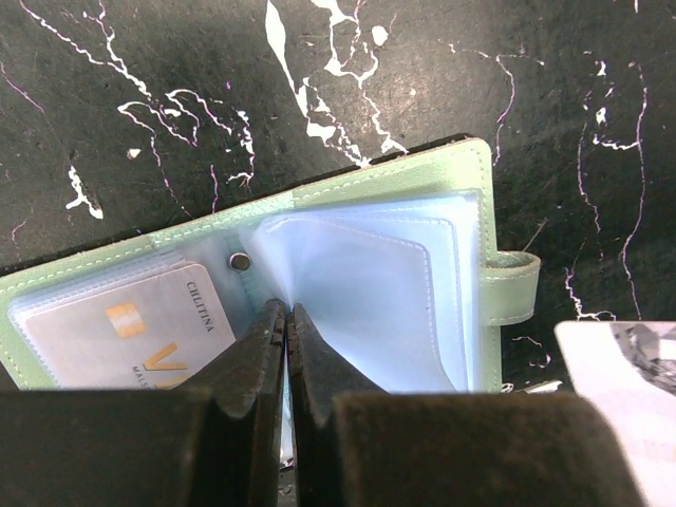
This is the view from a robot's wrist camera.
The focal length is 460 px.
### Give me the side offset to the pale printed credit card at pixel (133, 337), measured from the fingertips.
left 4.6 cm

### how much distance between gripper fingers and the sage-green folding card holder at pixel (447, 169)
6.7 cm

